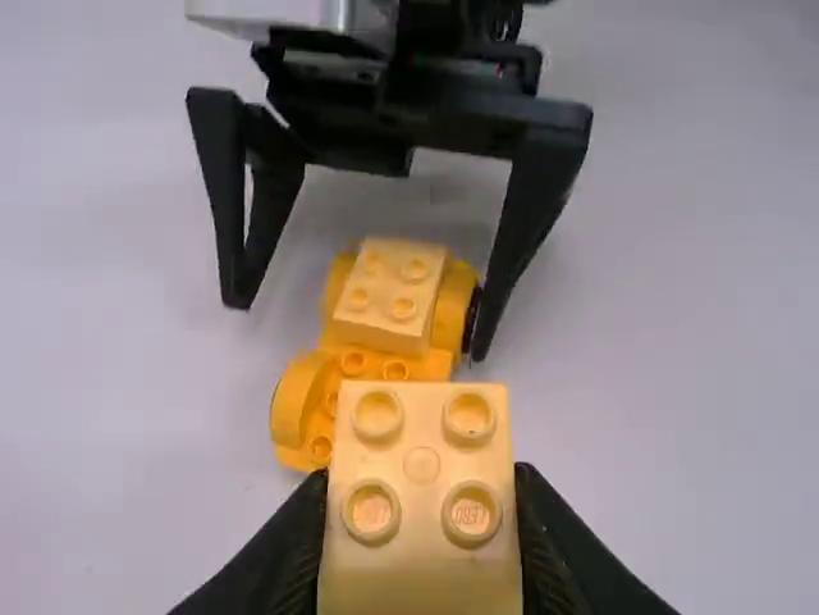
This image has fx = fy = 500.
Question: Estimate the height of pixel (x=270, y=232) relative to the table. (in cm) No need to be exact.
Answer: Around 3 cm.

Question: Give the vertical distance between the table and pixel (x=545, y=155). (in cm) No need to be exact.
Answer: Around 8 cm.

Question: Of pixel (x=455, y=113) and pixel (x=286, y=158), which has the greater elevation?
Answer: Pixel (x=455, y=113).

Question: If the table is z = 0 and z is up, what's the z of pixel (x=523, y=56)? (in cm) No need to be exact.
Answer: Around 9 cm.

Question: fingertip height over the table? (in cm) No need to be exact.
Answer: Around 9 cm.

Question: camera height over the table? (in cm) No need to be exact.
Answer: Around 18 cm.

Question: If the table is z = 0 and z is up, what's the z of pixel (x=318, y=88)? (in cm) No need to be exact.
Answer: Around 8 cm.

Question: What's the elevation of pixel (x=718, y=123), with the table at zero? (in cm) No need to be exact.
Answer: Around 0 cm.

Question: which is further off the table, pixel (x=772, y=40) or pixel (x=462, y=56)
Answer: Pixel (x=462, y=56).

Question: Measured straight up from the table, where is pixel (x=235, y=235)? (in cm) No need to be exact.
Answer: Around 5 cm.

